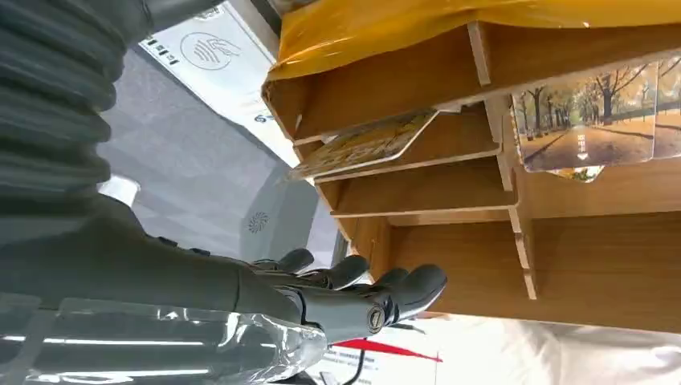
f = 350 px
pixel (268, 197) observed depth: 138 centimetres
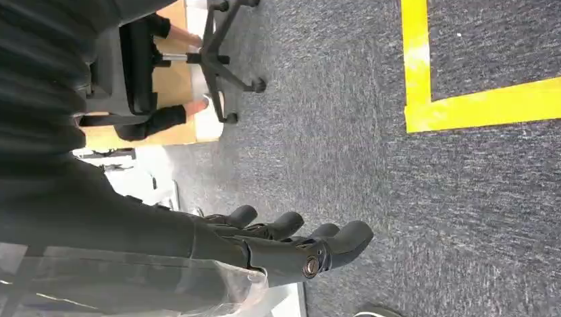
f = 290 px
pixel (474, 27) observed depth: 49 centimetres
